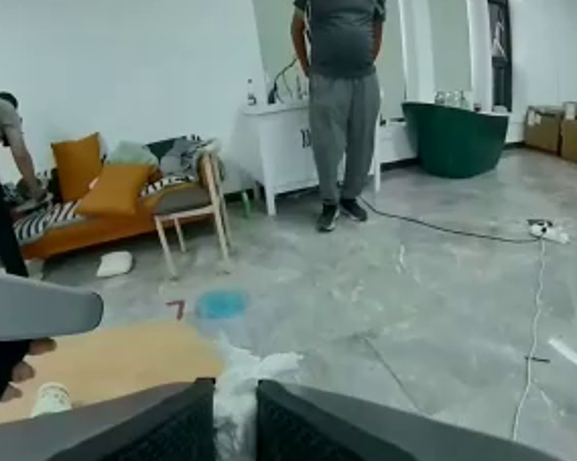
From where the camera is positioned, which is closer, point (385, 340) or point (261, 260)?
point (385, 340)

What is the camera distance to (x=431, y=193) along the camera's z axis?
2361 millimetres

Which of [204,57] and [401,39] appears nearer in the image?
[204,57]

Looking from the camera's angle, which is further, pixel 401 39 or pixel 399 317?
pixel 401 39

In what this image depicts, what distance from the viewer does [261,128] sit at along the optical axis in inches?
79.50

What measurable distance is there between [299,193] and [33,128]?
2.277 meters

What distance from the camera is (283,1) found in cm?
219.1

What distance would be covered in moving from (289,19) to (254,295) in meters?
2.221

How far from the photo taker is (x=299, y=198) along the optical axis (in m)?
2.554

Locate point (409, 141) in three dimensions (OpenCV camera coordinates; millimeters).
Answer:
(1232, -894, 3012)

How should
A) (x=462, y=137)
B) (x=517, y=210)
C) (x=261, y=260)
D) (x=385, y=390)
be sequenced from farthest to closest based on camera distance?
(x=462, y=137), (x=517, y=210), (x=261, y=260), (x=385, y=390)

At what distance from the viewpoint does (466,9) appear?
287.7 cm

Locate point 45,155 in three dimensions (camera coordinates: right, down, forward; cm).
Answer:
(-191.2, -62.2, 194.7)

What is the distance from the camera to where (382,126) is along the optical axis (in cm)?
295.1

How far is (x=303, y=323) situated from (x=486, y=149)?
248.9 centimetres

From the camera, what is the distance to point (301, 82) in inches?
94.13

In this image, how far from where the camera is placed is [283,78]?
92.18 inches

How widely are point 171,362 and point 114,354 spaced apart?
0.129 meters

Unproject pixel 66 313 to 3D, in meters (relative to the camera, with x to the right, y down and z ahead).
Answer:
(-0.122, 0.047, 0.139)

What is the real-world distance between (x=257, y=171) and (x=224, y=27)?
1.176 m

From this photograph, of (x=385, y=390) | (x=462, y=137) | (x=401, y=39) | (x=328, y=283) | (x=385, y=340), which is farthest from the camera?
(x=401, y=39)

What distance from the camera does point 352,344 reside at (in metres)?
1.087

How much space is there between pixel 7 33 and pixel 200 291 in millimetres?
2486
